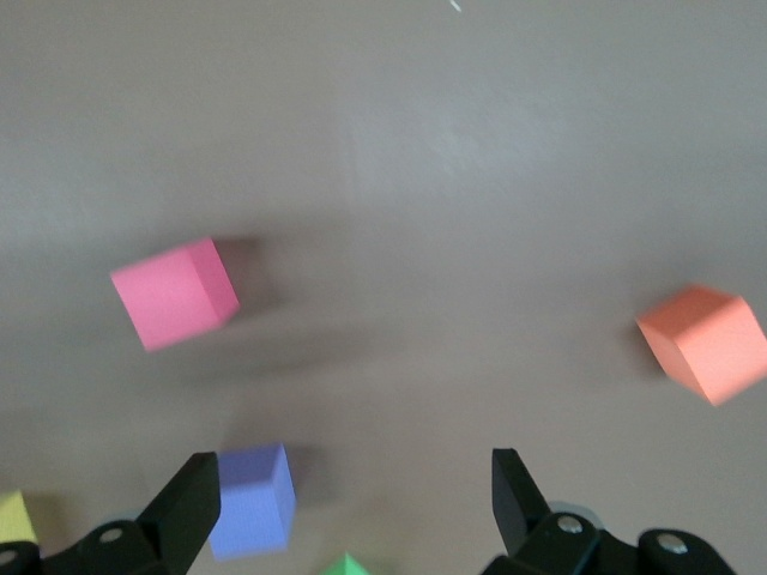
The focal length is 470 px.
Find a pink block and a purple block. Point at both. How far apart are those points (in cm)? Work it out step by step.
Pink block: at (176, 294), depth ≈ 32.6 cm
Purple block: at (254, 524), depth ≈ 36.6 cm
Offset across the image ≈ 18.8 cm
Depth offset = 36.6 − 32.6 = 4.0 cm
Distance = √(offset across the image² + depth offset²) = √(18.8² + 4.0²) = 19.2 cm
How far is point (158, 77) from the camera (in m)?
0.347
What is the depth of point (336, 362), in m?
0.404
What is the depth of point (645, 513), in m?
0.455
